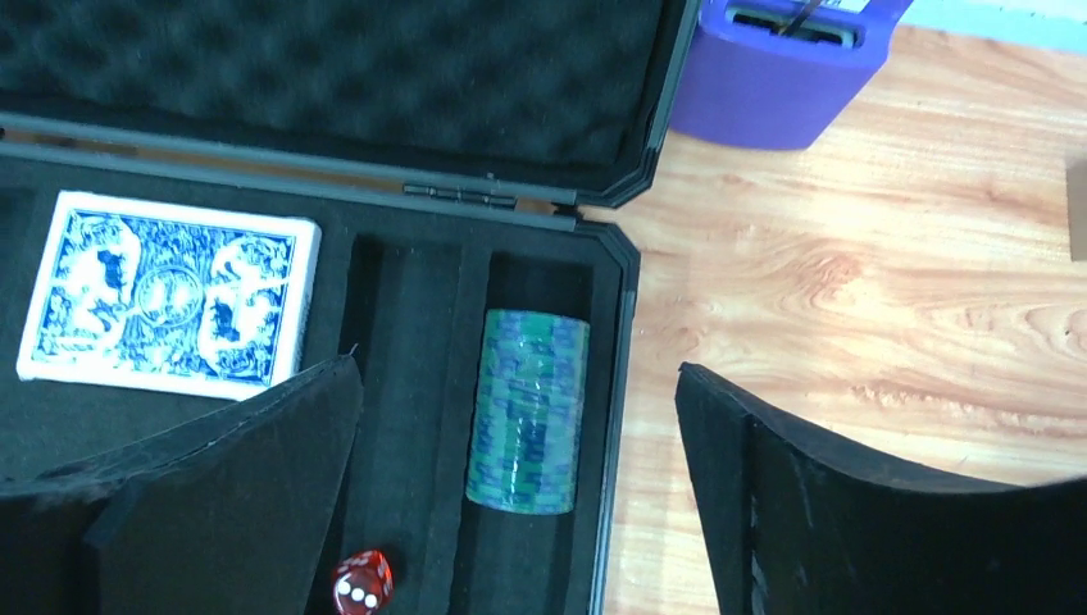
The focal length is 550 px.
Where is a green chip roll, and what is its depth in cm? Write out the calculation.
Position in the image: (527, 429)
Edge pixels: (518, 512), (538, 311)
Span in pixels = √((538 - 518)² + (512 - 311)²) = 202 px
Real span ≈ 6.9 cm
Distance from the camera = focal length × real span / span in pixels = 550 × 6.9 / 202 = 18.8 cm
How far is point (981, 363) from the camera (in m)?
0.279
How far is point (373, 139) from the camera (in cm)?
20.9
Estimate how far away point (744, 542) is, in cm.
9.8
